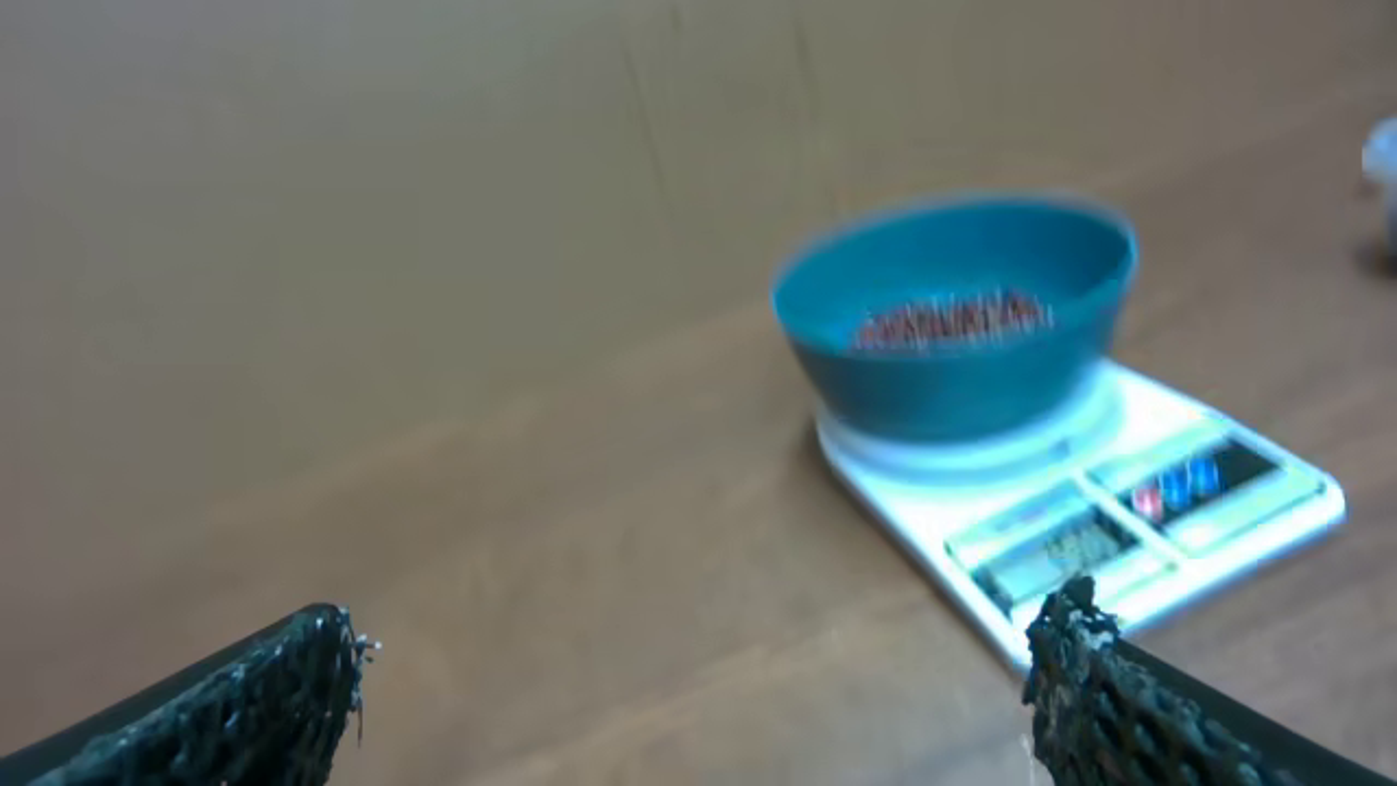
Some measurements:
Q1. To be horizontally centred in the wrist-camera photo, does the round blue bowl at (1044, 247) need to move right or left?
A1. left

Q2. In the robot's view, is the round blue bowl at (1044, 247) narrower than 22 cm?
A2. yes

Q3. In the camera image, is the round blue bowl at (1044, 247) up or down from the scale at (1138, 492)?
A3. up

